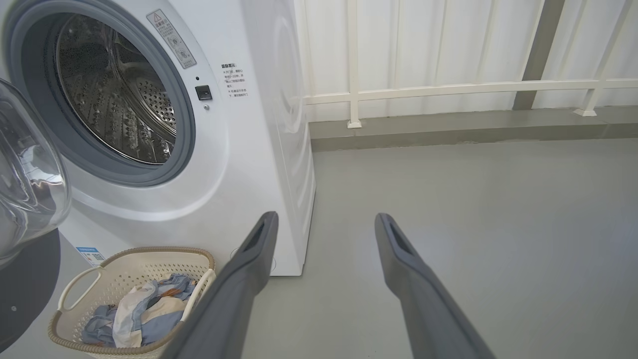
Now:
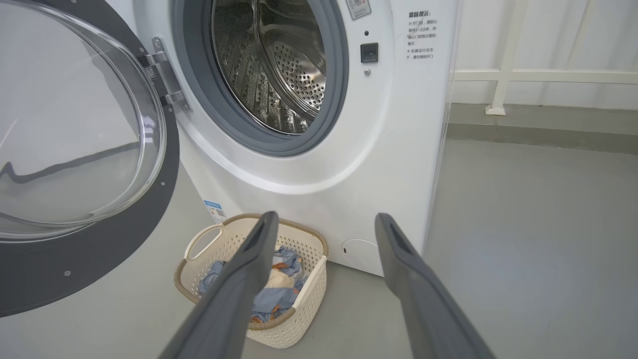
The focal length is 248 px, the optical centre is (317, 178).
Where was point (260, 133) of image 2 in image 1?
[128, 167]
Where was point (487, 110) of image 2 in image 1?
[348, 125]
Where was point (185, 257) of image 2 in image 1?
[59, 308]
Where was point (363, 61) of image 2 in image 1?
[200, 99]
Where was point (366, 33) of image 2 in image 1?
[197, 78]
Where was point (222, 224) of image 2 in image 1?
[100, 266]
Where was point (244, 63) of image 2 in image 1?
[105, 100]
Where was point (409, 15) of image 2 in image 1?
[222, 66]
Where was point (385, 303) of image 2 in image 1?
[275, 299]
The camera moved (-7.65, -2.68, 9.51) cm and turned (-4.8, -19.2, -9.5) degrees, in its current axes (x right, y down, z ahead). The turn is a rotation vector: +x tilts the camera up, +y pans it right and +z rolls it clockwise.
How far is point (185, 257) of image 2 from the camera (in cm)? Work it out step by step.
Match in image 1: (59, 308)
Lens distortion: too large to triangulate
Depth ≈ 47.8 cm
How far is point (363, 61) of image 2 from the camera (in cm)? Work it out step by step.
Match in image 1: (200, 99)
Lens distortion: small
Corrected for the turn = (200, 99) rotated by (4.8, 19.2, 9.5) degrees = (303, 72)
Disparity in x = 303 - 363 = -60 px
Pixels from centre = 303 - 317 = -14 px
Depth = (focal length × move right - pixels from centre × move ahead) / disparity = (248 × (-7.65) - (-14) × 9.51) / (-60) = (-1897.2 - (-133.14)) / (-60) = -1764.06 / (-60) = 29.4 cm
